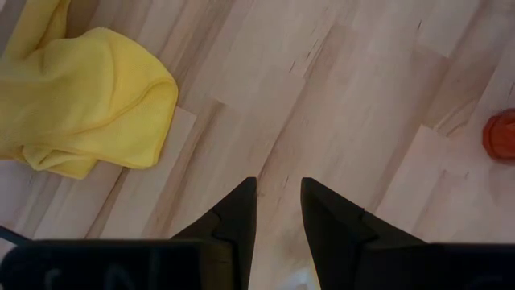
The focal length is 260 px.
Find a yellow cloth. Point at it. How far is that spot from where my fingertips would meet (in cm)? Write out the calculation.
Where the fingertips would meet: at (283, 193), depth: about 11.0 cm
Yellow cloth: at (80, 105), depth: about 27.4 cm
Ahead = object depth - fingertip depth = 27.4 - 11.0 = 16.4 cm
Right of the fingertips: about -19.9 cm
Down from the fingertips: about -6.4 cm
Distance = sqrt(ahead^2 + right^2 + down^2) = sqrt(16.4^2 + (-19.9)^2 + (-6.4)^2) = 26.6 cm
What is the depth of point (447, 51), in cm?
29.1
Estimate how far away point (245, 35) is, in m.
0.29
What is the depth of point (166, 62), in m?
0.29
